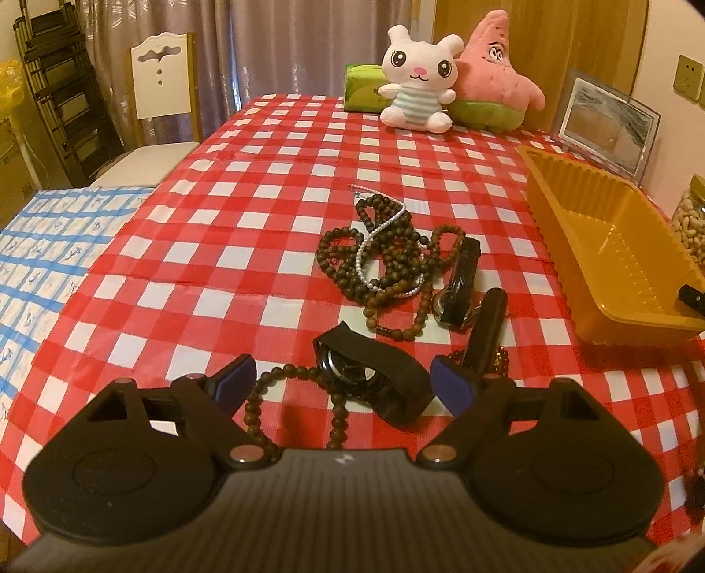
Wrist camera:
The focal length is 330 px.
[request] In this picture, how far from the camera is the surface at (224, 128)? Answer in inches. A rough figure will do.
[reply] 18 in
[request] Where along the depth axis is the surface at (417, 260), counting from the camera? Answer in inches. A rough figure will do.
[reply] 10 in
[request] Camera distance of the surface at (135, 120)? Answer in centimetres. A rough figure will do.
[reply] 118 cm
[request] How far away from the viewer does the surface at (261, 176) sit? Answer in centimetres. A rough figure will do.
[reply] 36 cm
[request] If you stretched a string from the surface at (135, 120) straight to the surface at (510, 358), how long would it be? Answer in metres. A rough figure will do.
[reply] 1.66 m
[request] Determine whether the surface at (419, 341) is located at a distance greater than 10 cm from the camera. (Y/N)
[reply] Y
